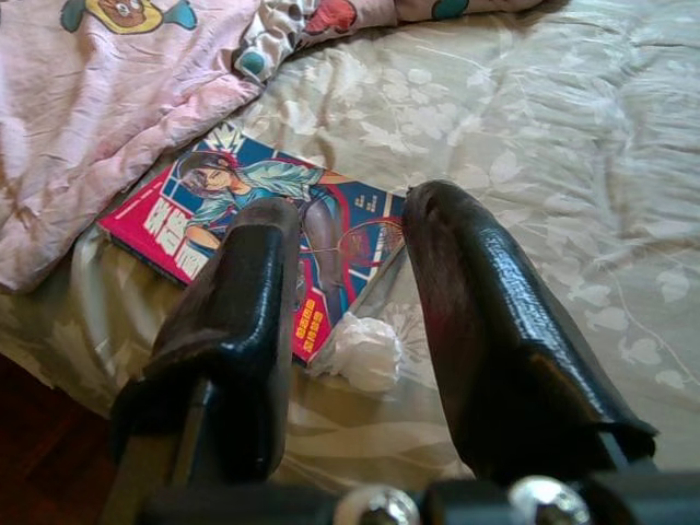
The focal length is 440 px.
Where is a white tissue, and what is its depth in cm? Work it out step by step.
Location: (368, 345)
Endpoints: (361, 389), (371, 318)
Span in pixels = sqrt((371 - 361)**2 + (389 - 318)**2) = 72 px
True span ~ 4.7 cm
Depth = focal length * true span / span in pixels = 440 * 4.7 / 72 = 28.7 cm
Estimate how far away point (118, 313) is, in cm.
32.6
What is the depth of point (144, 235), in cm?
34.1
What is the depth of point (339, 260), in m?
0.32
